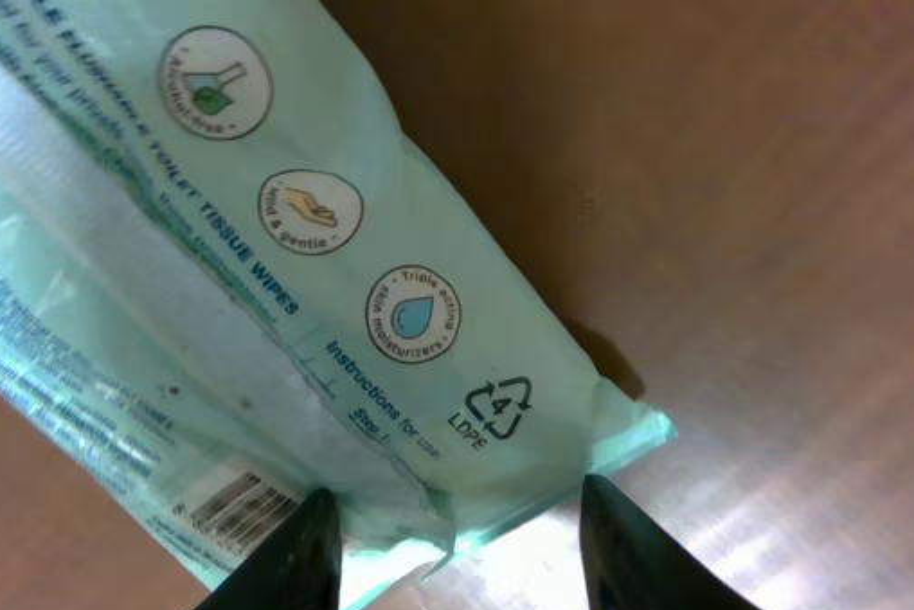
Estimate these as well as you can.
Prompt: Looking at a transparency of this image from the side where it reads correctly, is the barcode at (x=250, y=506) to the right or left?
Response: left

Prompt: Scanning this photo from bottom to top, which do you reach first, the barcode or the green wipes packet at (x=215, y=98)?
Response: the barcode

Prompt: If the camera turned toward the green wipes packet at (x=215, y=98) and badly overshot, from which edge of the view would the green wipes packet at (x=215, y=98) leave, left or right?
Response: right

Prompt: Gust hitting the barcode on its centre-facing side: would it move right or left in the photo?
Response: left

